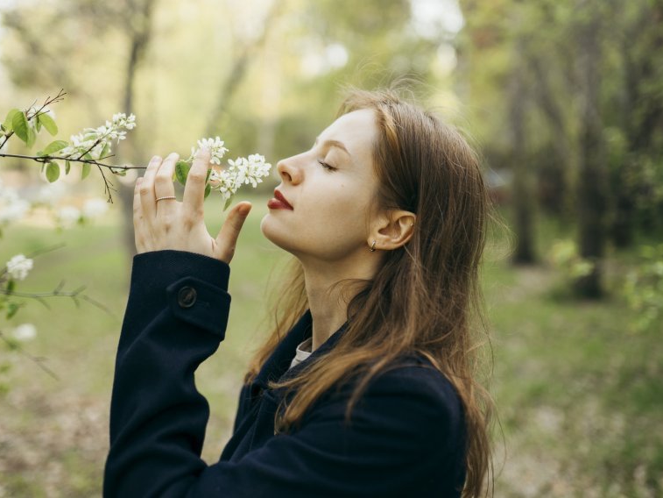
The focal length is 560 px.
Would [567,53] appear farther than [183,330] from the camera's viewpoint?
Yes

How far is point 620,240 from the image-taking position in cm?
1414

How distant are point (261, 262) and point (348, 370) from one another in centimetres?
1444

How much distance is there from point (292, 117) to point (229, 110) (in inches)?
636

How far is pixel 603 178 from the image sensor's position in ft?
33.3

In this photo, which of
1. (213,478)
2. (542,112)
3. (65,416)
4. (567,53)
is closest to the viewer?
(213,478)

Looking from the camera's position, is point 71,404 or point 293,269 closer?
point 293,269

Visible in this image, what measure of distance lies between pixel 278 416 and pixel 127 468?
41 centimetres

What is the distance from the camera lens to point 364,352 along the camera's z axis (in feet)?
4.57

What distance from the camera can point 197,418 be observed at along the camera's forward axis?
4.41 feet

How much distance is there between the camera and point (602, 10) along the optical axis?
27.6ft

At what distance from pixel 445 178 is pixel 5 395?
6180mm

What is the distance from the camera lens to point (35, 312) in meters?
10.4

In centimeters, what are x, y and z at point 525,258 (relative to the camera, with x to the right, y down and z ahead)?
(462, 22, 1350)

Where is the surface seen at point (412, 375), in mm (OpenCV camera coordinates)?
(184, 286, 1277)

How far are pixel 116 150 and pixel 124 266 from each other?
13.9 ft

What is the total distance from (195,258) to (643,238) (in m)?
16.6

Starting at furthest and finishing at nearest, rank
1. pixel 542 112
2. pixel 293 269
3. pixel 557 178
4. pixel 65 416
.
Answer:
pixel 557 178
pixel 542 112
pixel 65 416
pixel 293 269

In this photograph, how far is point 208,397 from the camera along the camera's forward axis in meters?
6.40

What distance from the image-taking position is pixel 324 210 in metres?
1.63

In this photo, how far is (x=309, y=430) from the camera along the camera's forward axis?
1305 millimetres

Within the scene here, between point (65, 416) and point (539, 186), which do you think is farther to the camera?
point (539, 186)

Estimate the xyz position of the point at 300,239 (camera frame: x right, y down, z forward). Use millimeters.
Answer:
(-88, -26, 1630)
